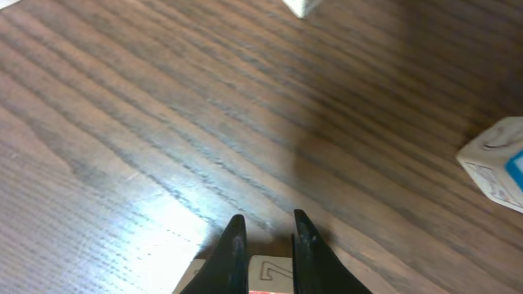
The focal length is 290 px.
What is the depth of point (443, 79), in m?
0.135
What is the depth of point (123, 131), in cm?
14.6
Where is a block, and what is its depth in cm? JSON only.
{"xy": [505, 159], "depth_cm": 10.8}
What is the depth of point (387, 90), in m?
0.137
